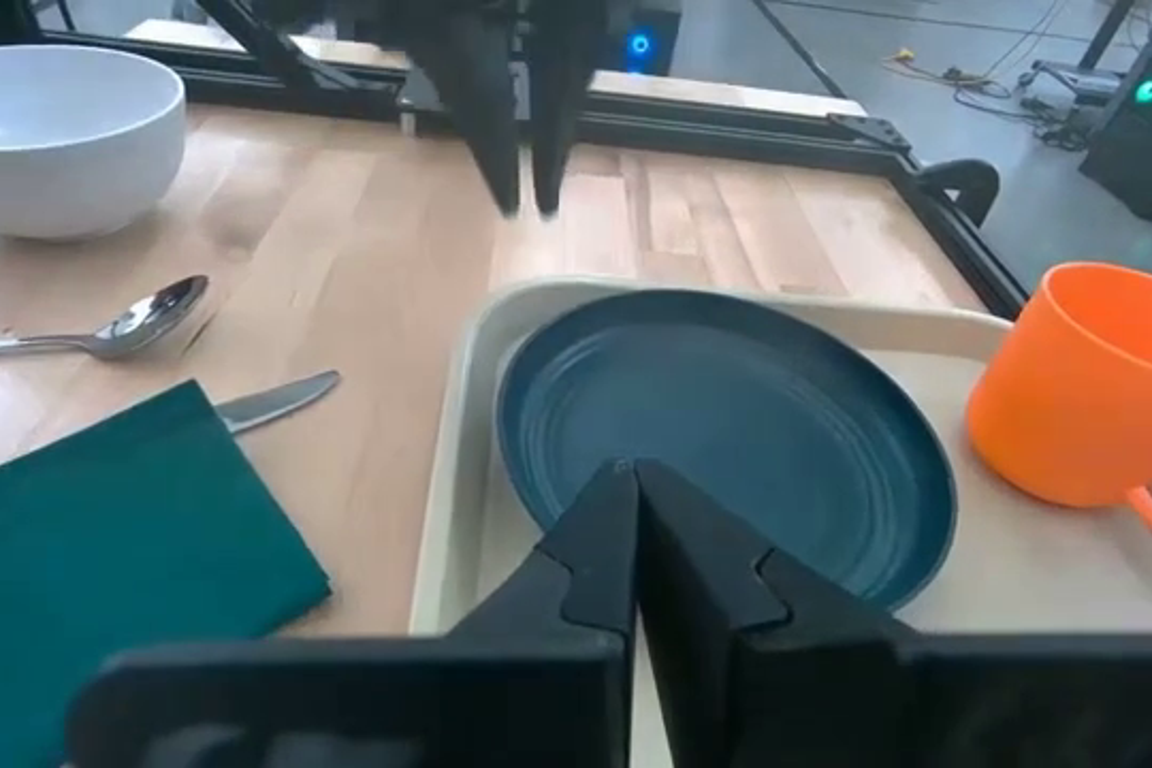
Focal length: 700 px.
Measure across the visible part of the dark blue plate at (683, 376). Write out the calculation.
Actual size ~ 19.4 cm
Edges: (504, 382), (951, 485)
Size in the image = sqrt((951 - 504)**2 + (485 - 382)**2) = 459 px
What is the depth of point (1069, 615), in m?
0.28
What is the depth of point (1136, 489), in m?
0.31
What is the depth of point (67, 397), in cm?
30.8
